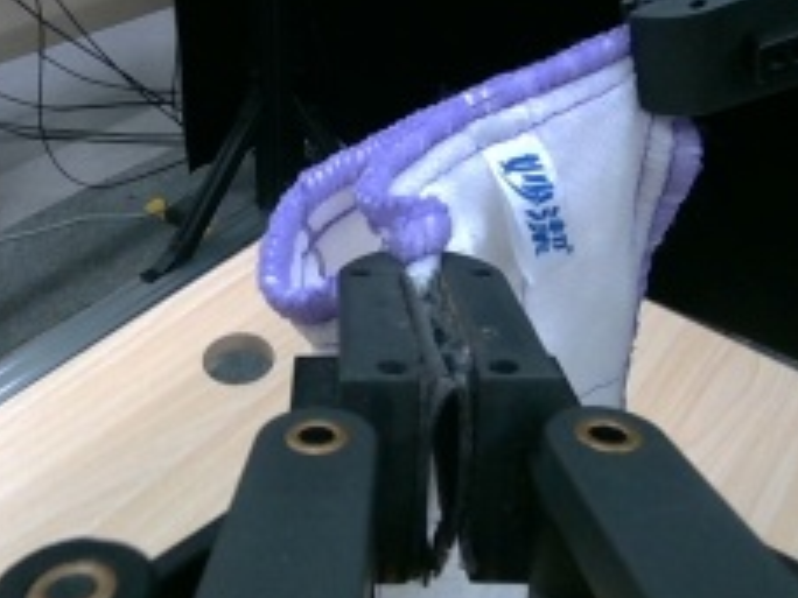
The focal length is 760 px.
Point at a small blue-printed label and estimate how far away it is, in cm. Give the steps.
Position in the image: (519, 162)
Opposite edges: (510, 141), (560, 250)
Size in pixels = √((560 − 510)² + (250 − 141)²) = 120 px
Real size ≈ 2.1 cm
Depth = focal length × real size ÷ size in pixels = 760 × 2.1 ÷ 120 = 13.3 cm
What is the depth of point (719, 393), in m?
0.513
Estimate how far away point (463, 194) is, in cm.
13.0
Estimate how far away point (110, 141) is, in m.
1.894
